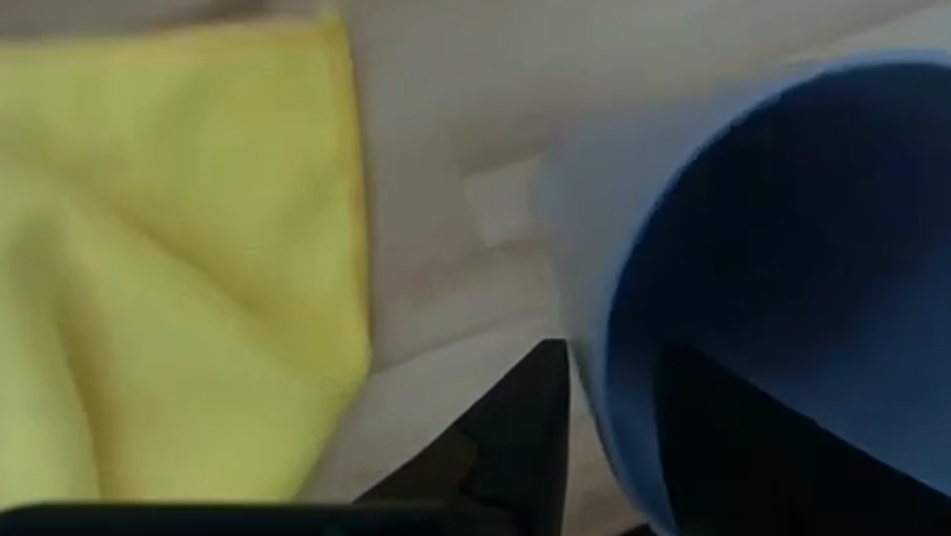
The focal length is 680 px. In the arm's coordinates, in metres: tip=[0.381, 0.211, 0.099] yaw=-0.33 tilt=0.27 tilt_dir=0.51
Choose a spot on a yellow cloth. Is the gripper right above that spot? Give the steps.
Yellow cloth: pixel (122, 305)
Where the gripper would land: (521, 270)
Error right in the picture: about -0.112 m
Error up in the picture: about -0.003 m
Picture right, in the arm's axes = (cos(yaw), sin(yaw)) = (cos(-0.33), sin(-0.33)) = (0.946, -0.324)
Picture up, in the arm's axes = (-sin(yaw), cos(yaw)) = (0.324, 0.946)
Move = error right * picture right + error up * picture up = -0.112 * (0.946, -0.324) + (-0.003) * (0.324, 0.946) = (-0.107, 0.033) m
Goal = tip + move = (0.381, 0.211) + (-0.107, 0.033) = (0.274, 0.244) m
Distance to move = sqrt((-0.107)^2 + 0.033^2) = 0.112 m
Lined up (within 0.02 m)? 0.112 >= 0.02, so no
